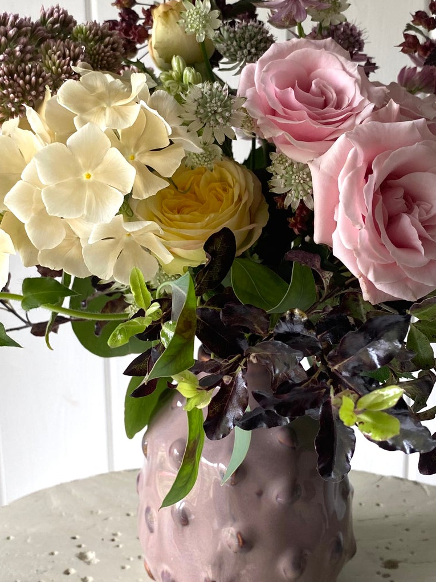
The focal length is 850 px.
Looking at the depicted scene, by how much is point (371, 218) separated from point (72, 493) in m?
0.51

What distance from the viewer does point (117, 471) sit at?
955 millimetres

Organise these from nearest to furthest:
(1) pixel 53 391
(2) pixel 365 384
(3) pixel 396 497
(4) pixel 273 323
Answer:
(2) pixel 365 384 < (4) pixel 273 323 < (3) pixel 396 497 < (1) pixel 53 391

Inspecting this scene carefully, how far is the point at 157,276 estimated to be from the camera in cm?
53

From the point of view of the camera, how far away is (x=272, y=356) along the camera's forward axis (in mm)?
487

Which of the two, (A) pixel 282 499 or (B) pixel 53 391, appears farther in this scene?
(B) pixel 53 391

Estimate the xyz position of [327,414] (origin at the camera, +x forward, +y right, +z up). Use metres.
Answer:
(0.48, 0.06, -0.07)

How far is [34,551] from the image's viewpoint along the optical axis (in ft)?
2.44

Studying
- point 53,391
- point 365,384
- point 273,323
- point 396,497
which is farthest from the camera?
point 53,391

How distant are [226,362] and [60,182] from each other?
0.14m

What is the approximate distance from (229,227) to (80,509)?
1.36 feet

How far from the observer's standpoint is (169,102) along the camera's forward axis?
494 mm

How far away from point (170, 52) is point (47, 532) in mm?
455

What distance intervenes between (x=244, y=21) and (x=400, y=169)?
0.18m

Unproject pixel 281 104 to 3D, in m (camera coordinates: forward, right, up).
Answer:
(0.49, 0.04, 0.11)

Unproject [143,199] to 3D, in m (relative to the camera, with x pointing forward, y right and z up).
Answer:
(0.50, -0.04, 0.05)

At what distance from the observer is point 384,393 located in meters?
0.43

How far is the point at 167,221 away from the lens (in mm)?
499

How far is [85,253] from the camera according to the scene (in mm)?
482

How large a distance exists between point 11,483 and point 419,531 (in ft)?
1.86

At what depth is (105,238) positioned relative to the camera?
0.49 metres

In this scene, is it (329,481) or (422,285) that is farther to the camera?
(329,481)

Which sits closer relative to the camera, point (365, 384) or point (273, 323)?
point (365, 384)
